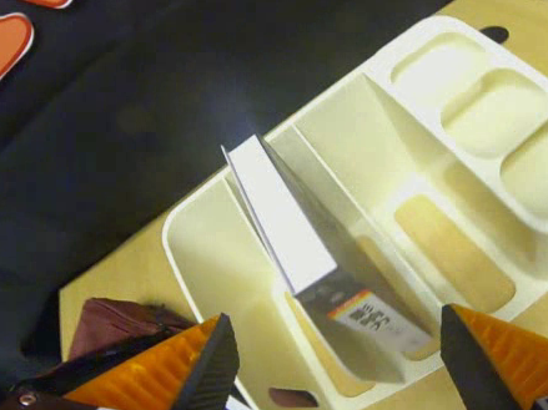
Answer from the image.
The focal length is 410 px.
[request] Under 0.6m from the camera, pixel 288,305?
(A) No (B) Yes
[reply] B
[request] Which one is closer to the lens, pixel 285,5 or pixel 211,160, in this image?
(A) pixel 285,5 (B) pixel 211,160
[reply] A
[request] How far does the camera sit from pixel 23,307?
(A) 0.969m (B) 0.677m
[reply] B
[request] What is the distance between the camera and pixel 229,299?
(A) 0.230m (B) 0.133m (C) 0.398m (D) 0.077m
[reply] C
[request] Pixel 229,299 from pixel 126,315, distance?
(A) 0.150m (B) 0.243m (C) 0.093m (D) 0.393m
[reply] A
